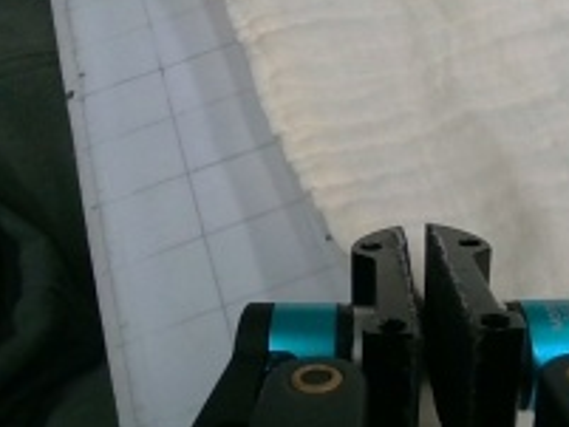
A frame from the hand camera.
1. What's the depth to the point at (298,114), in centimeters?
16.1 cm
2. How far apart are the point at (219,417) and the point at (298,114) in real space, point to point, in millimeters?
103 mm
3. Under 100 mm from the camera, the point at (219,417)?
yes
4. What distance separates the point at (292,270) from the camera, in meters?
0.137 m
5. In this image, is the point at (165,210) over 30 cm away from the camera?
no
